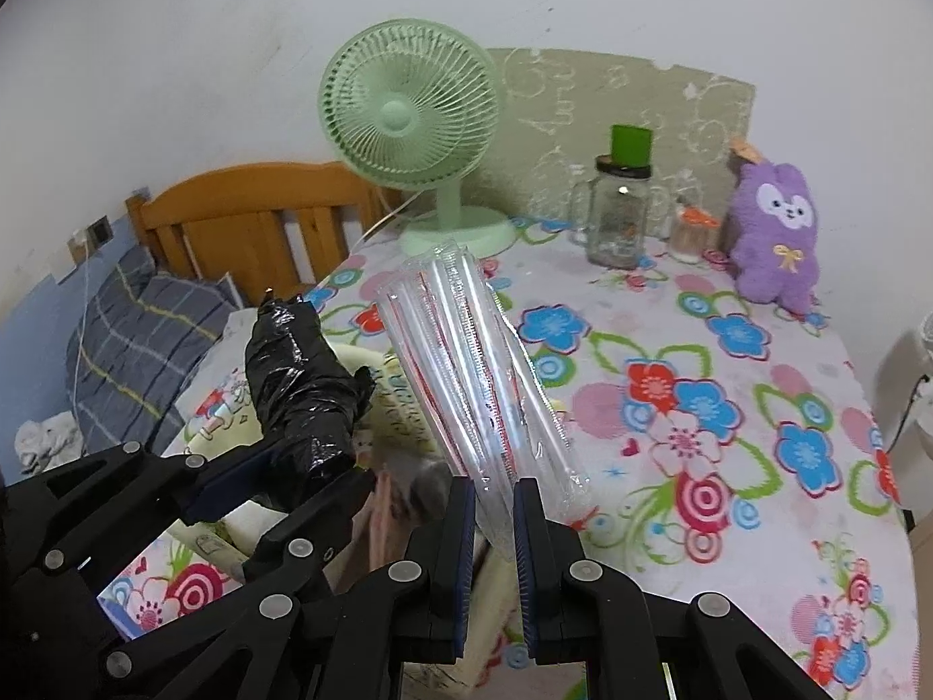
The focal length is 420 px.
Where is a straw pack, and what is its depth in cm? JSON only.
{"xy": [475, 370], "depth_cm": 13.8}
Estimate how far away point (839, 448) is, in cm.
29.1
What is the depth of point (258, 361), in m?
0.161
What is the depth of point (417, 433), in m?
0.267
